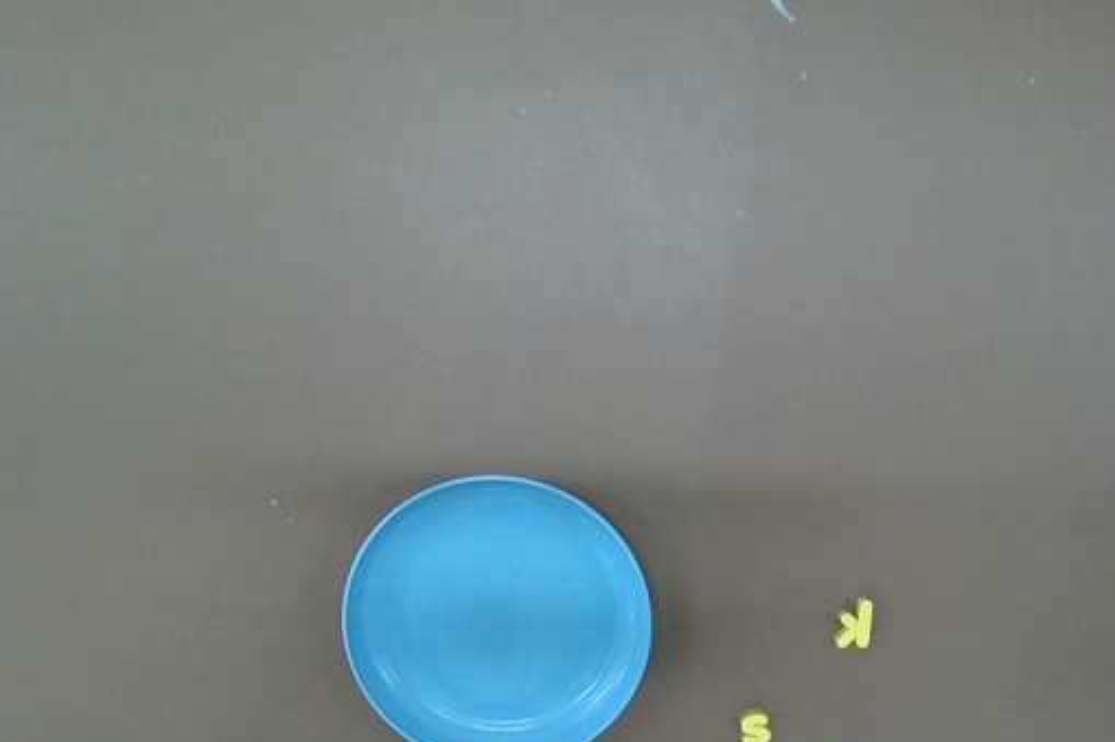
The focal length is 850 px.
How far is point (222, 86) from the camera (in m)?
0.499
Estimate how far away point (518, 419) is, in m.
0.540
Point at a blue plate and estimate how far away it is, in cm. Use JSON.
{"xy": [498, 605], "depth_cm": 56.0}
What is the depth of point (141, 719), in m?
0.585
